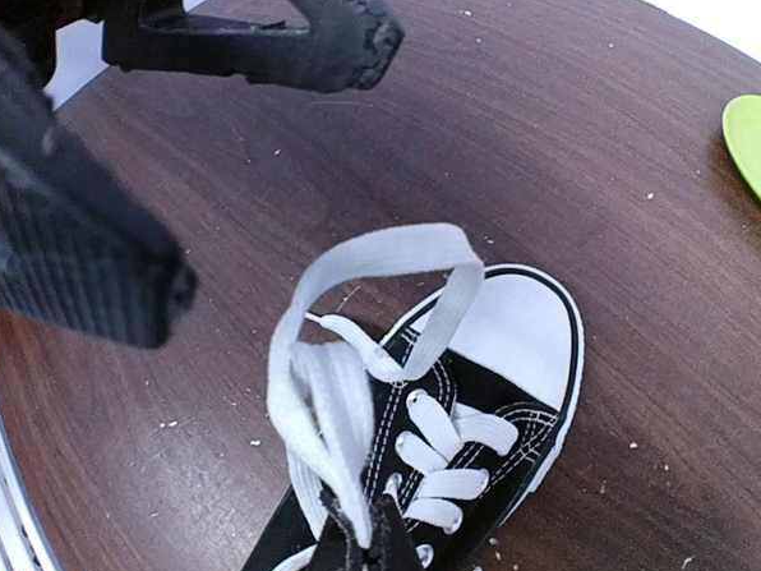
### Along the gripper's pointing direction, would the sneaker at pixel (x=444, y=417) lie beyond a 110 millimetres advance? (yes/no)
No

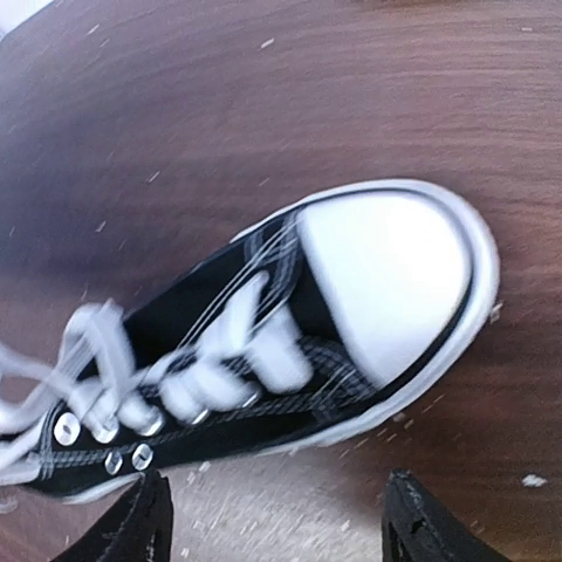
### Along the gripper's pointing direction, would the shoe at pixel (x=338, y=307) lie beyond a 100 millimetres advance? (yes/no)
No

